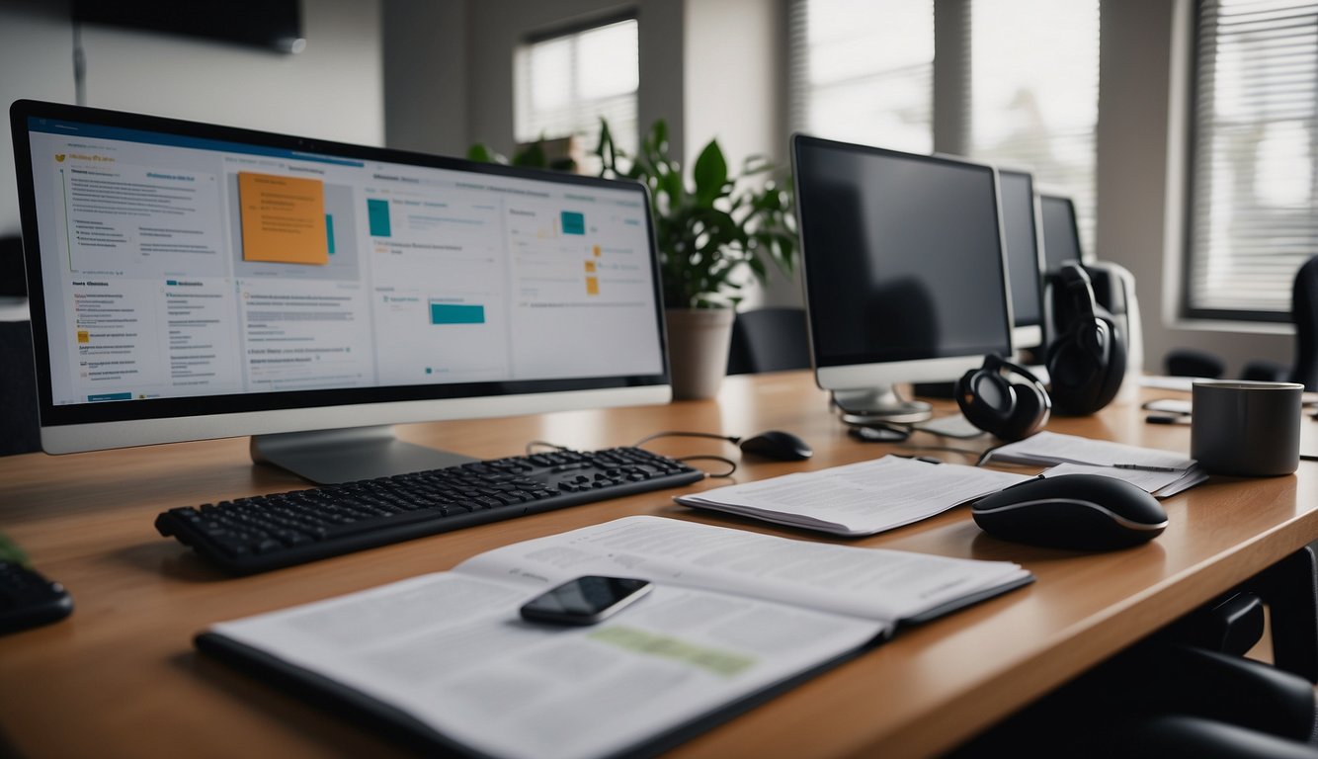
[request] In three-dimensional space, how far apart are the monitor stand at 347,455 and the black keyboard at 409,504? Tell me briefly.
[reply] Around 0.25 m, point to point.
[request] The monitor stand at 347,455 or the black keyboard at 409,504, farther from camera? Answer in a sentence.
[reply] I think the monitor stand.
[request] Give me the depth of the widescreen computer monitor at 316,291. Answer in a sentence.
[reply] It's roughly 1.09 m from the lens.
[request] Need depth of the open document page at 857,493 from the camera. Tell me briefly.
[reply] Roughly 1.02 m from the viewpoint.
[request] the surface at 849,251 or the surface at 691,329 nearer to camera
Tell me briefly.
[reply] The surface at 849,251, it seems.
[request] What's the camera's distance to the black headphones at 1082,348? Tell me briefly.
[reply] Looks like 1.52 m.
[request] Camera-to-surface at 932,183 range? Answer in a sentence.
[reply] It's 1.54 m away.
